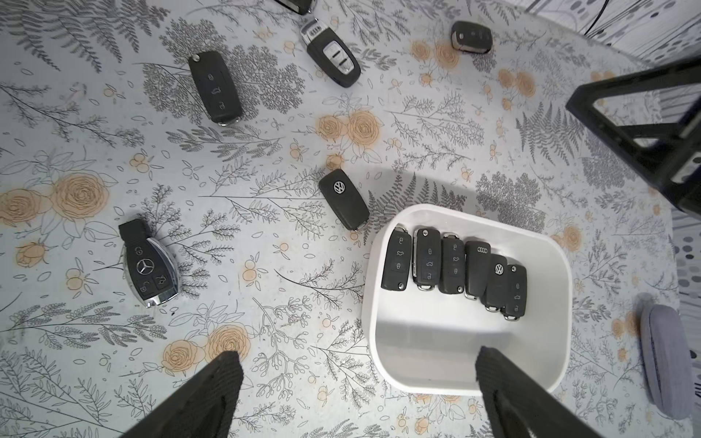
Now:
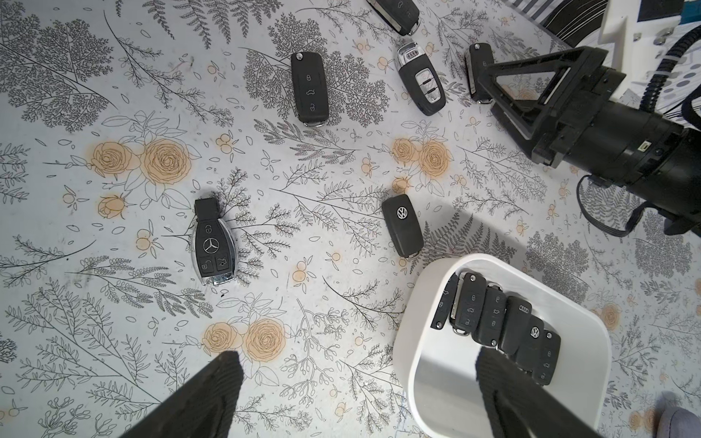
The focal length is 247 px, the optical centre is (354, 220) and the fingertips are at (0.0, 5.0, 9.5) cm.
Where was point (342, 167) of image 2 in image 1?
[270, 158]
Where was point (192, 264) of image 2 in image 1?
[132, 290]
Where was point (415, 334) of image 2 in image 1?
[371, 300]
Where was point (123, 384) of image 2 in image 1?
[87, 428]
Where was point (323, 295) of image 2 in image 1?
[279, 288]
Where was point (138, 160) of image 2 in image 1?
[49, 200]
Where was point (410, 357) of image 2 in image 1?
[368, 322]
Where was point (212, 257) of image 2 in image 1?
[149, 277]
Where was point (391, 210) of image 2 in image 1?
[328, 187]
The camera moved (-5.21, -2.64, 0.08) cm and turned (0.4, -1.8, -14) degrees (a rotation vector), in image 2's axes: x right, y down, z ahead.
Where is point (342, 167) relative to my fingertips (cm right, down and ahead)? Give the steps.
In image 1: (270, 158)
Lens distortion: small
With the camera's turn undone = (270, 158) rotated by (-0.4, 1.8, 14) degrees = (296, 143)
Parallax in x = 296 - 342 = -46 px
Pixels from centre = 296 - 354 = -58 px
Depth = (focal length * move right - pixels from centre * move ahead) / parallax = (247 * (-5.21) - (-58) * 0.08) / (-46) = (-1286.87 - (-4.64)) / (-46) = -1282.23 / (-46) = 27.9 cm
Right of the camera ≈ -1.3 cm
Down from the camera ≈ -5.6 cm
From the fingertips = (right, down, depth) - fingertips = (-1.3, -5.6, 27.9) - (0.0, 5.0, 9.5) = (-1.3, -10.6, 18.4) cm
Would closing now pinch that exact spot? no
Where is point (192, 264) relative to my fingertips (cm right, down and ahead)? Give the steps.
In image 1: (132, 290)
Lens distortion: small
With the camera's turn undone = (132, 290) rotated by (-0.4, 1.8, 14) degrees = (135, 236)
Parallax in x = 135 - 192 = -57 px
Pixels from centre = 135 - 354 = -219 px
Depth = (focal length * move right - pixels from centre * move ahead) / parallax = (247 * (-5.21) - (-219) * 0.08) / (-57) = (-1286.87 - (-17.52)) / (-57) = -1269.35 / (-57) = 22.3 cm
Right of the camera ≈ -14.6 cm
Down from the camera ≈ 3.7 cm
From the fingertips = (right, down, depth) - fingertips = (-14.6, 3.7, 22.3) - (0.0, 5.0, 9.5) = (-14.6, -1.3, 12.8) cm
Would closing now pinch that exact spot? no
